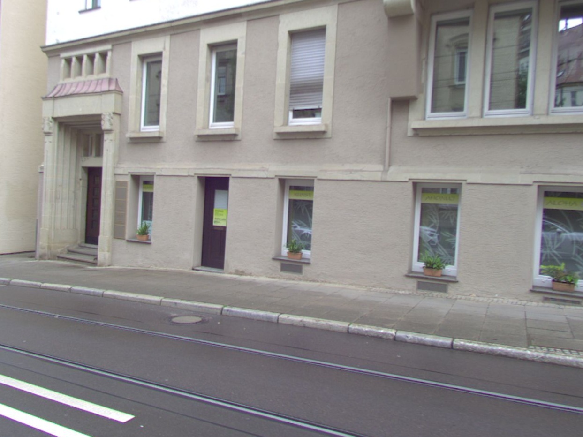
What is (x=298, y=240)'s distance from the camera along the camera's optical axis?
10.6m

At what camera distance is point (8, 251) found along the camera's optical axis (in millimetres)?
16013

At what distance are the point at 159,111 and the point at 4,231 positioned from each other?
7.55 meters

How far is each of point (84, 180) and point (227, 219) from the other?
5906 mm

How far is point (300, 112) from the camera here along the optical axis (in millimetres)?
10310

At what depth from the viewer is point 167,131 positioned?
11.7 metres

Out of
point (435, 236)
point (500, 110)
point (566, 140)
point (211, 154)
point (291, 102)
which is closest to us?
point (566, 140)

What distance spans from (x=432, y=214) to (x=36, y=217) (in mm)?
14457

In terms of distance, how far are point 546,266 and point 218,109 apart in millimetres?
8172

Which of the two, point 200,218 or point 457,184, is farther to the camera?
point 200,218

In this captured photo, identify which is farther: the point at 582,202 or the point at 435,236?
the point at 435,236

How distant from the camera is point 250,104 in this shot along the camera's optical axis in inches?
418

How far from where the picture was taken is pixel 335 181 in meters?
9.61

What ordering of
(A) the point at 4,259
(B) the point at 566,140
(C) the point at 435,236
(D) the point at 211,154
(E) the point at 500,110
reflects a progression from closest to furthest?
1. (B) the point at 566,140
2. (E) the point at 500,110
3. (C) the point at 435,236
4. (D) the point at 211,154
5. (A) the point at 4,259

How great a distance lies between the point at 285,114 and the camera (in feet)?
33.5

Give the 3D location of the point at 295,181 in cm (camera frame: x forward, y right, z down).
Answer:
(1037, 7, -80)

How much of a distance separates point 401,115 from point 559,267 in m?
3.67

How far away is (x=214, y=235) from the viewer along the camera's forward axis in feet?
37.4

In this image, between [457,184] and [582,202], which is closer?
[582,202]

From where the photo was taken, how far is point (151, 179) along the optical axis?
1228 centimetres

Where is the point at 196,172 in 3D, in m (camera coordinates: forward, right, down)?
(11.13, -2.30, -1.07)

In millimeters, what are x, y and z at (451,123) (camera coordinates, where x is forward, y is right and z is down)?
(8562, 2824, -1639)

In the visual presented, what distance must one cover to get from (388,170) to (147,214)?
7037mm
